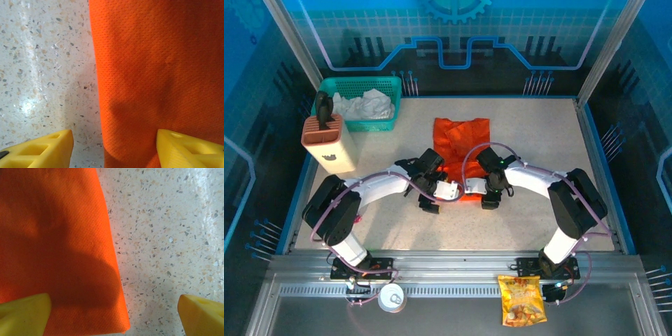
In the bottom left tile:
[INFO] distance camera to the t-shirt at pixel 56,248: 116 mm.
[INFO] fingers-to-t-shirt at pixel 56,248 vertical offset, gripper frame: 22 mm up.
[INFO] the t-shirt at pixel 56,248 L/R of the jaws: Left.
